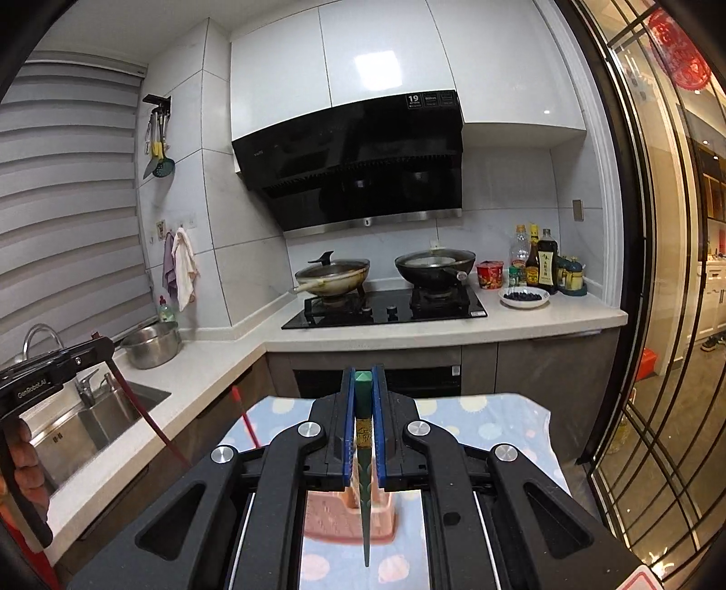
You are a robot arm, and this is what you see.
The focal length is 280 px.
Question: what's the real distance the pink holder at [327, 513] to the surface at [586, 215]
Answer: Close to 1.286 meters.

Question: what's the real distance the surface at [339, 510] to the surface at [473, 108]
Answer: Close to 1.121 meters.

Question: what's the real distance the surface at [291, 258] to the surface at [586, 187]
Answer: Close to 1.479 meters.

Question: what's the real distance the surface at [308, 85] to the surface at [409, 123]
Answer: Close to 0.426 meters.

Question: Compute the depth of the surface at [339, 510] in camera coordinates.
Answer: It's 0.268 meters away.

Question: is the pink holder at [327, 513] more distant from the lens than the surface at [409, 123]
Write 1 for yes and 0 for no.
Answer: 0

